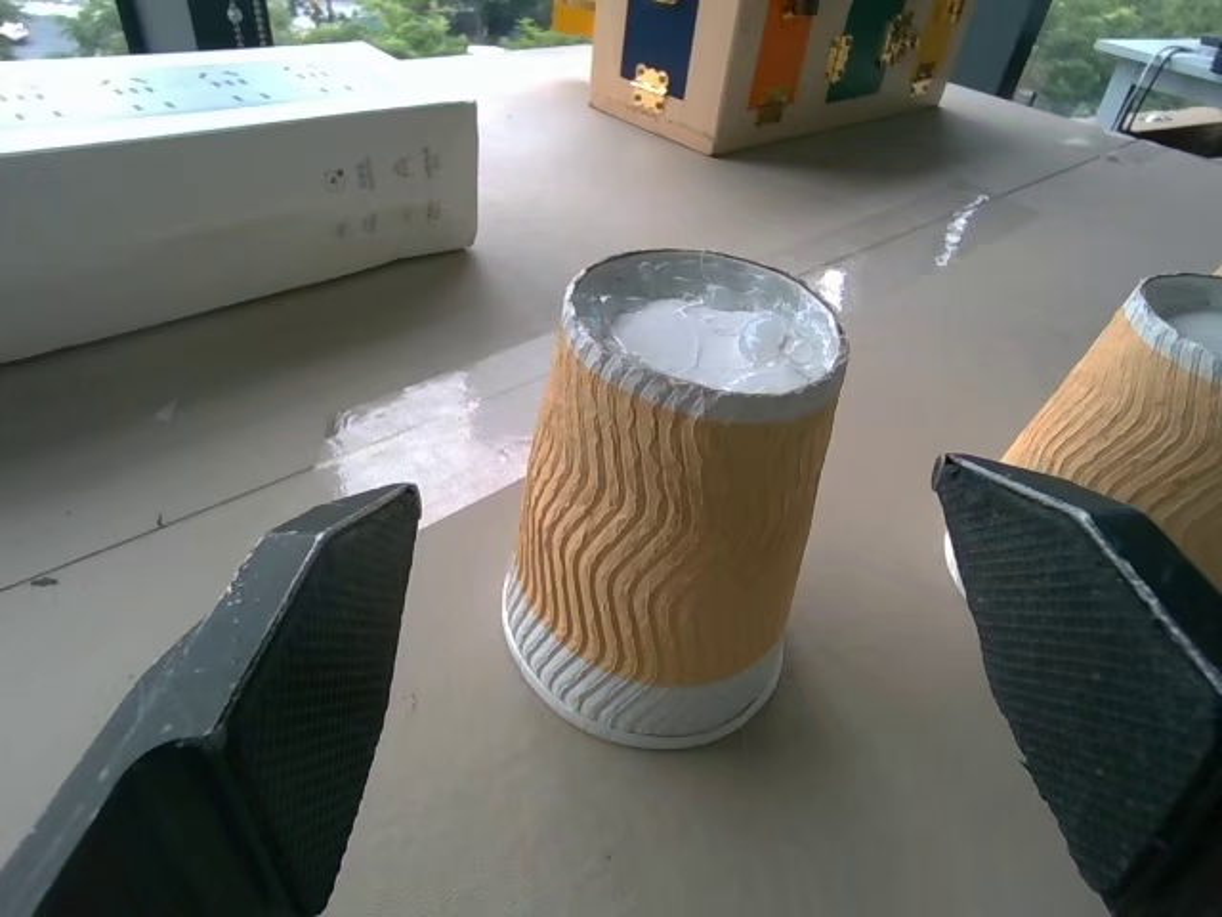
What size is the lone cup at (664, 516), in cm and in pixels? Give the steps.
True span ≈ 10.3 cm
Edges: (616, 741), (721, 254)
Apparent span = √((721 − 616)² + (741 − 254)²) = 498 px
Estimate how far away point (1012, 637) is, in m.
0.085
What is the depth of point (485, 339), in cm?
28.1
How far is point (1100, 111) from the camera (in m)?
1.406
